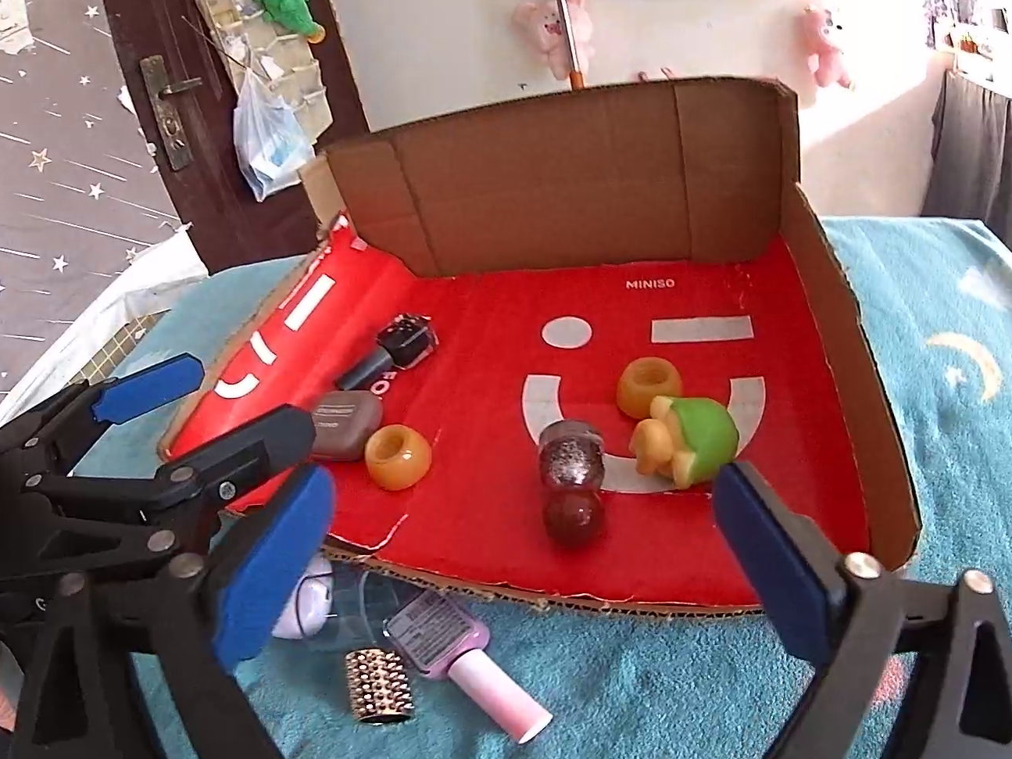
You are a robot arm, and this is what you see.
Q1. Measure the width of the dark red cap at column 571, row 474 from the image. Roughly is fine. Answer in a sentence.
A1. It's about 0.03 meters across.

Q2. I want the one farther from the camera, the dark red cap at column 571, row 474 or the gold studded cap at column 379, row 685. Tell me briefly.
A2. The dark red cap, by depth.

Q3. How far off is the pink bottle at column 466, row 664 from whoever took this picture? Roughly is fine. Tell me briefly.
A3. About 0.15 meters from the camera.

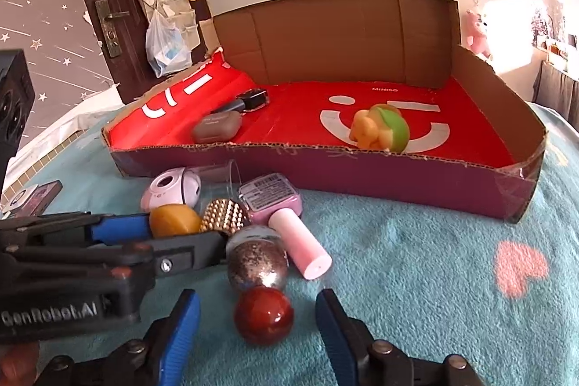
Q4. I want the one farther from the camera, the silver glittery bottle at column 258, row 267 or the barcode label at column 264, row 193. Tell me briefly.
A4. The barcode label, by depth.

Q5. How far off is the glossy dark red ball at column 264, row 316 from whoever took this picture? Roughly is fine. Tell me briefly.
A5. About 0.10 meters from the camera.

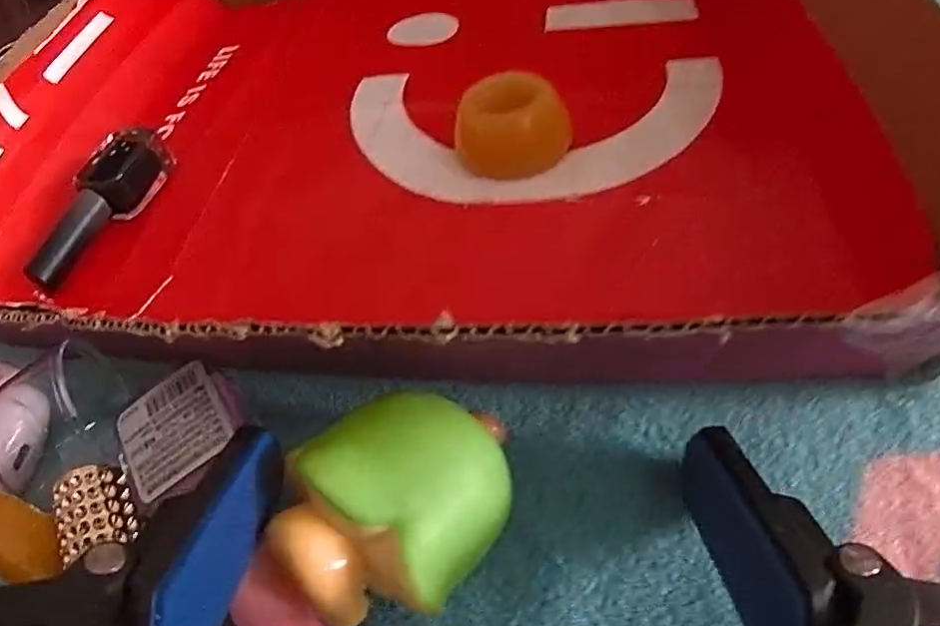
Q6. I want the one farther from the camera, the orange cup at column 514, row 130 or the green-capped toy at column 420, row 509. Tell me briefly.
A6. The orange cup, by depth.

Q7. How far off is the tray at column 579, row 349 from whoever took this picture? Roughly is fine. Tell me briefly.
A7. About 0.10 meters from the camera.

